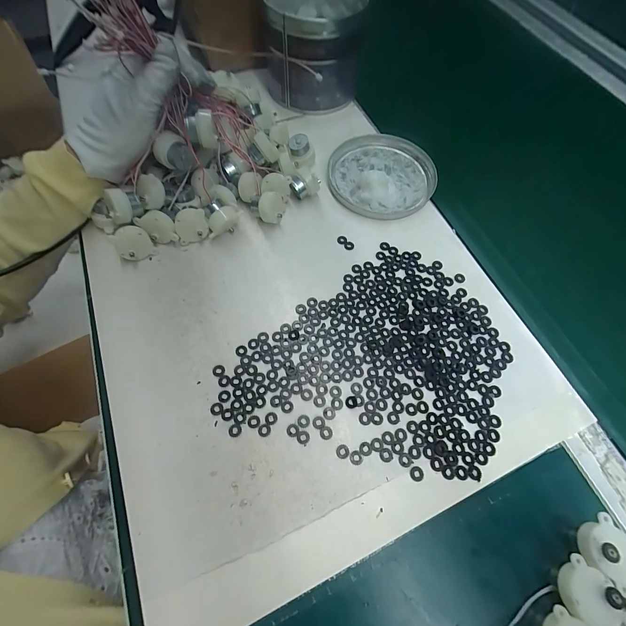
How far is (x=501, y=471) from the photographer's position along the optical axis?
240 millimetres

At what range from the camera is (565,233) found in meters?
0.723

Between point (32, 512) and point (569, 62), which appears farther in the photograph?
point (569, 62)

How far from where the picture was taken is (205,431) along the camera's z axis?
0.243 metres

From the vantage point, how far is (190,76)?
0.264m

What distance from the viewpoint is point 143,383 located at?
255 mm

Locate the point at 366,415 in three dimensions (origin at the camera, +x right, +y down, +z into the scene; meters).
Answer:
(0.046, 0.088, 0.255)

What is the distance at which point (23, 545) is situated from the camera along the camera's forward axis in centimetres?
18.6

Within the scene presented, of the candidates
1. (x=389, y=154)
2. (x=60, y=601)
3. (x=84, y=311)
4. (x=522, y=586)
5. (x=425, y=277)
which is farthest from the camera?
(x=84, y=311)

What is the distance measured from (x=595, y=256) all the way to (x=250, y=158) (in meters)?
0.861

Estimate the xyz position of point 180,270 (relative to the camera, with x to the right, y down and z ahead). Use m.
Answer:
(-0.137, -0.044, 0.306)

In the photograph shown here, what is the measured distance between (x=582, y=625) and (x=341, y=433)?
18.3 cm

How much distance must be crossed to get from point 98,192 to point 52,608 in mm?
318

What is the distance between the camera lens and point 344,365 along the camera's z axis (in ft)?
0.890

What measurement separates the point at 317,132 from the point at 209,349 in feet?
1.021

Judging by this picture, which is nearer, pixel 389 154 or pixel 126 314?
pixel 126 314

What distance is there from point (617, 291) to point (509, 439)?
0.774 metres

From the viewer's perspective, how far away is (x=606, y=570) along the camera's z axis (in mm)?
196

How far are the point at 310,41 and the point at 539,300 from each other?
0.873 meters

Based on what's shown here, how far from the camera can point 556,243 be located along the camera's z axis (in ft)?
2.447

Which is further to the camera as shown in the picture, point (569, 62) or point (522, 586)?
point (569, 62)

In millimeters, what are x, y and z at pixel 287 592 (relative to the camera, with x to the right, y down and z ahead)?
(-17, 193, 205)

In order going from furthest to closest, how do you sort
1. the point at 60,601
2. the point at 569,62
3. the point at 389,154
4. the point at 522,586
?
the point at 569,62 → the point at 389,154 → the point at 522,586 → the point at 60,601
